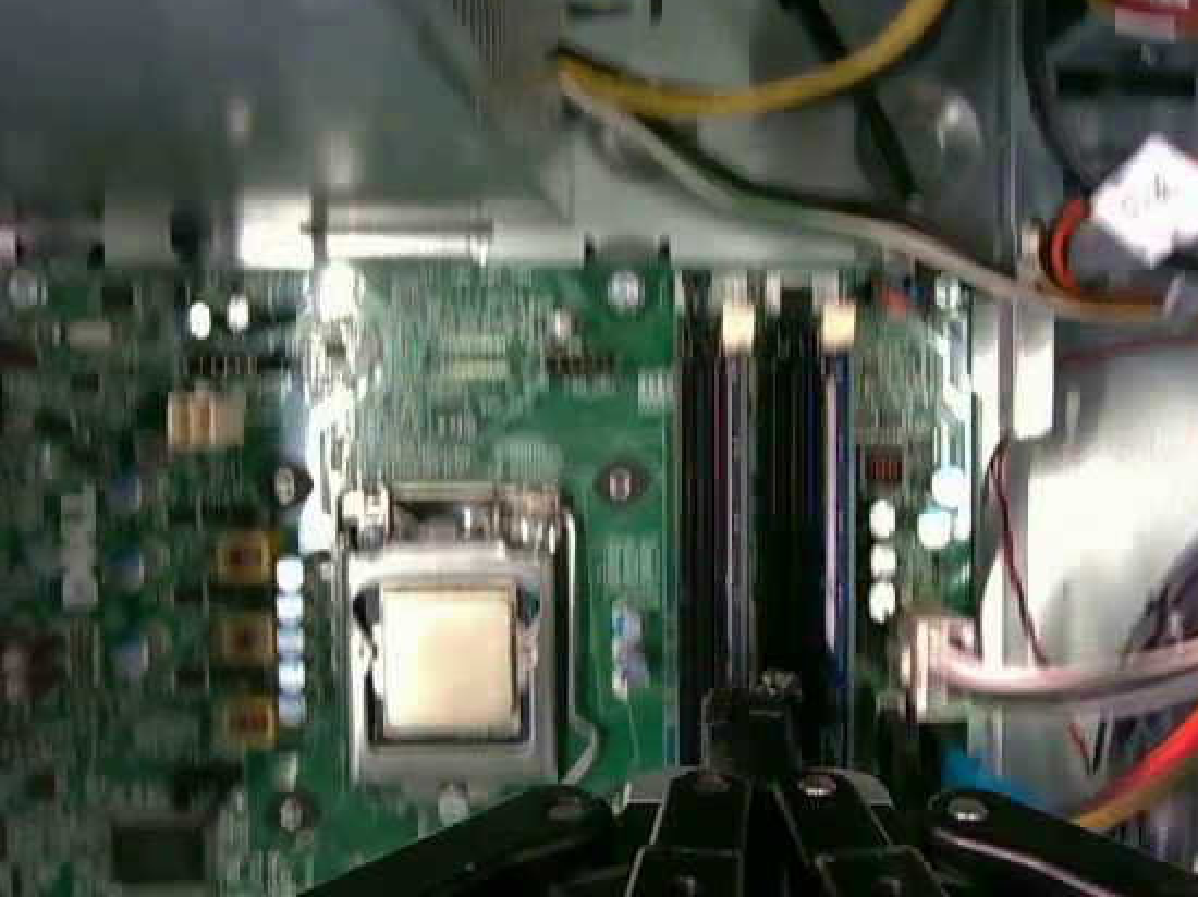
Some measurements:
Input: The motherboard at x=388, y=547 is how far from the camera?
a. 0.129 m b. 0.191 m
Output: b.
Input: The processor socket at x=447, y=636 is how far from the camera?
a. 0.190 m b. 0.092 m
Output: a.
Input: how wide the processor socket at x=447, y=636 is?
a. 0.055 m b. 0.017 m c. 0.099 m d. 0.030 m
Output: d.
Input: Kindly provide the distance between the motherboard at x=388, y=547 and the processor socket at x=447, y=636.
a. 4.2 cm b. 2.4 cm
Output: b.
